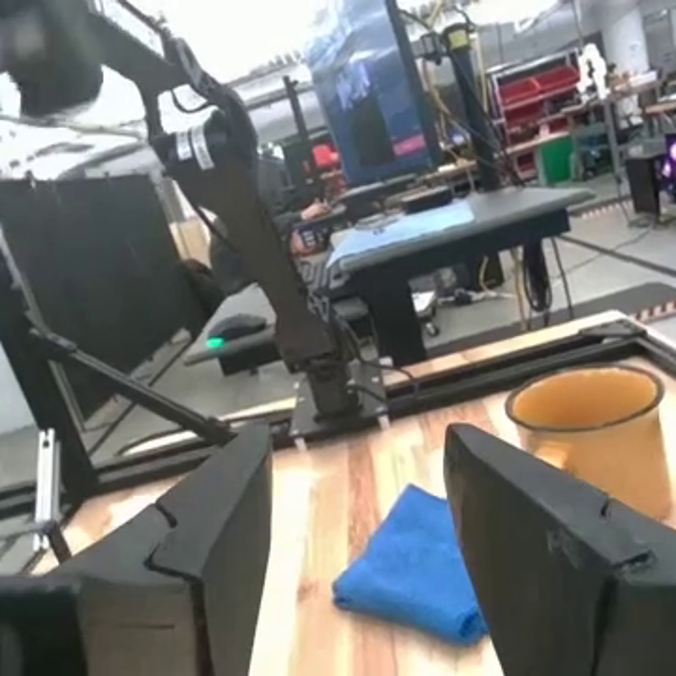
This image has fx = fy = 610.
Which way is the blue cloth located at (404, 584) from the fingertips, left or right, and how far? right: 65 millimetres
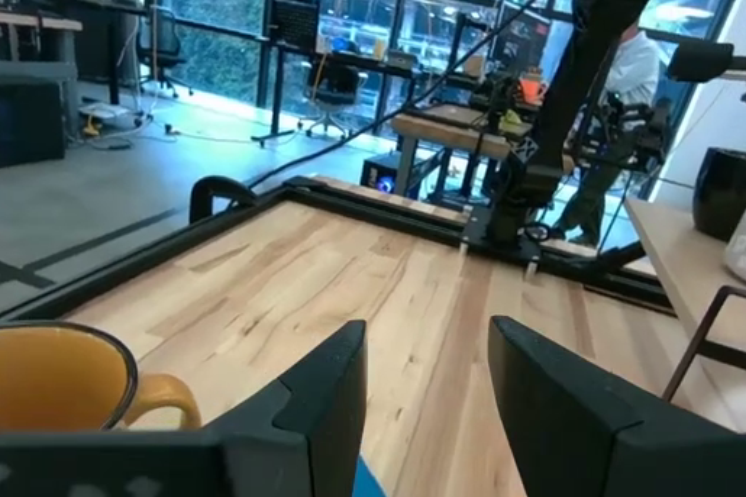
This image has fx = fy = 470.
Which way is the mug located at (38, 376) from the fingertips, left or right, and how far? left: 204 millimetres
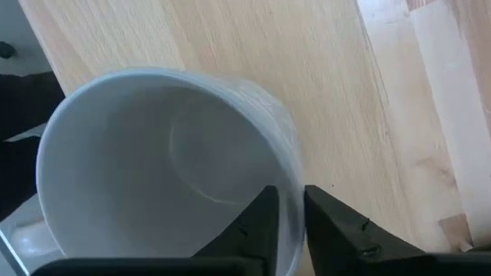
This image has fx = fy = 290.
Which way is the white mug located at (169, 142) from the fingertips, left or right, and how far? left: 67 millimetres
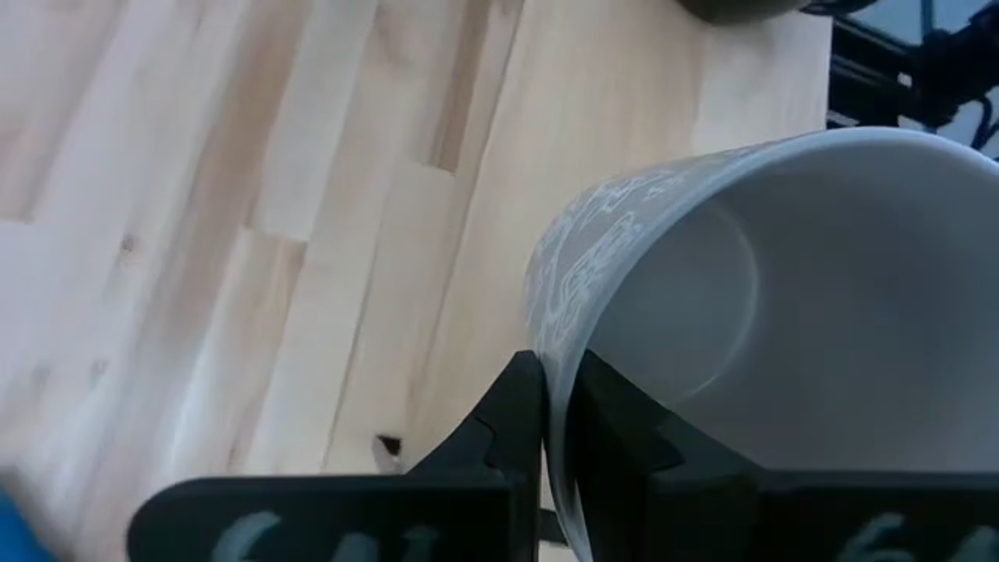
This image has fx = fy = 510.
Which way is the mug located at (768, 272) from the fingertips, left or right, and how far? right: 78 millimetres
